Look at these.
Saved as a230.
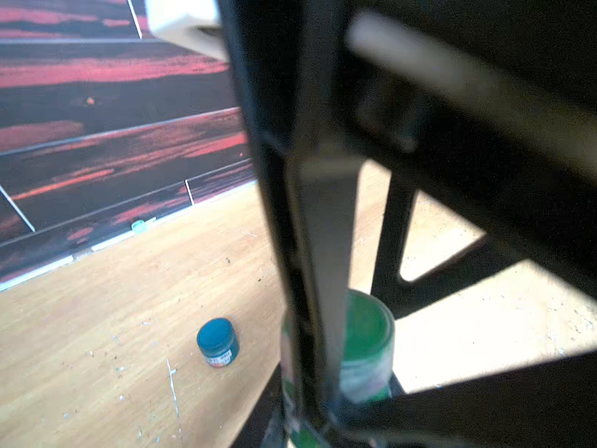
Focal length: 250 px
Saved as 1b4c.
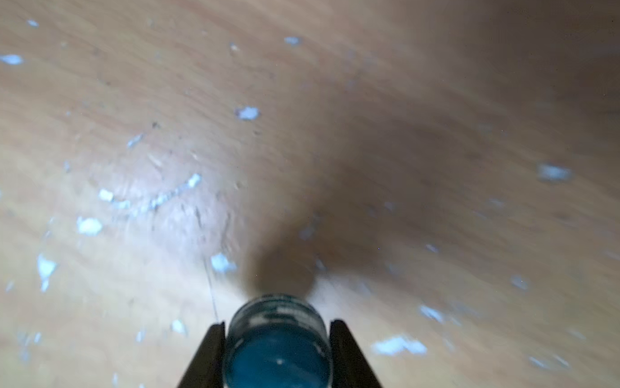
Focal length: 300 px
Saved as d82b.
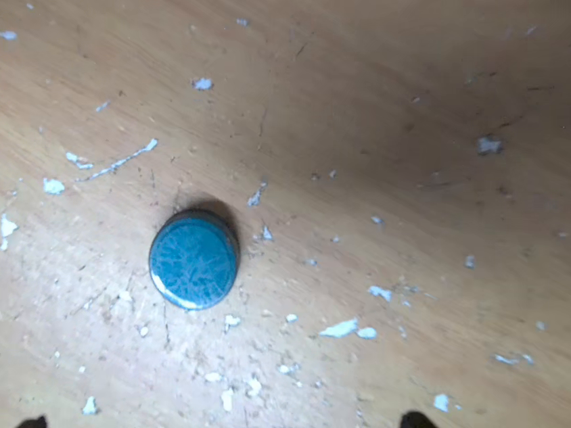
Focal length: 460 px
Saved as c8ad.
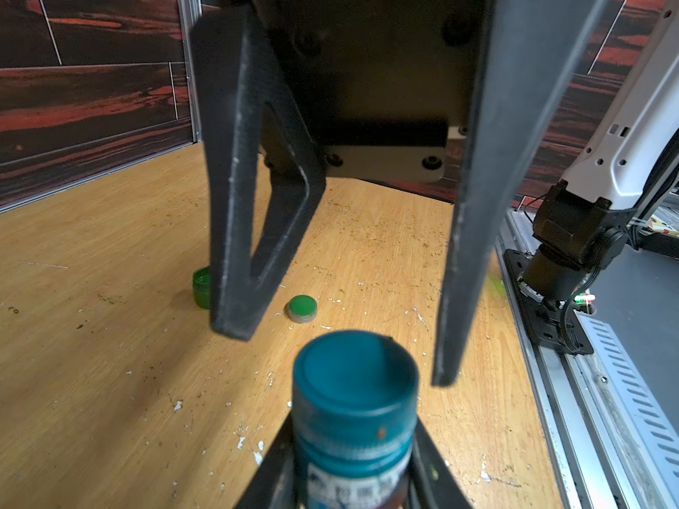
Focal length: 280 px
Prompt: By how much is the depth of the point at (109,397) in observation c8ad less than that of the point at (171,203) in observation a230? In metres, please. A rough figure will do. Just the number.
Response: 0.29

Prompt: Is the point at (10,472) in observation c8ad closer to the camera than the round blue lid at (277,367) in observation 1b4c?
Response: No

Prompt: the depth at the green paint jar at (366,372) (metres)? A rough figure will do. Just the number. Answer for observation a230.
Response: 0.07

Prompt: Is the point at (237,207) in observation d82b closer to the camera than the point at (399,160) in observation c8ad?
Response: No

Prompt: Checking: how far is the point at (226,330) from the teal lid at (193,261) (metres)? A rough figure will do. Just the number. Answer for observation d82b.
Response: 0.03

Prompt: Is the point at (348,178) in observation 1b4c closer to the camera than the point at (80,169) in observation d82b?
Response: Yes

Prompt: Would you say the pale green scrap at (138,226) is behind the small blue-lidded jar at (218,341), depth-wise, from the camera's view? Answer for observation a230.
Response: Yes

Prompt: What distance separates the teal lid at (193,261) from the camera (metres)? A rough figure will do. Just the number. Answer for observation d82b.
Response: 0.16

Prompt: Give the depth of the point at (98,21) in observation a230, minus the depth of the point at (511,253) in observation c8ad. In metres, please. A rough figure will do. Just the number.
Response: -0.13

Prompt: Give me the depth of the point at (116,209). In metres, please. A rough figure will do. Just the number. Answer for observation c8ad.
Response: 0.44

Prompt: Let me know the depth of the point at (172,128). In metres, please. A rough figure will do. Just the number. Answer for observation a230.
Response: 0.48

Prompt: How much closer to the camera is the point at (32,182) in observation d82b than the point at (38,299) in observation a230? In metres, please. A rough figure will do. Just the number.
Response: 0.20

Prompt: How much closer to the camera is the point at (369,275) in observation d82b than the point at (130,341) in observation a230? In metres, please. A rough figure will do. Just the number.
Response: 0.12

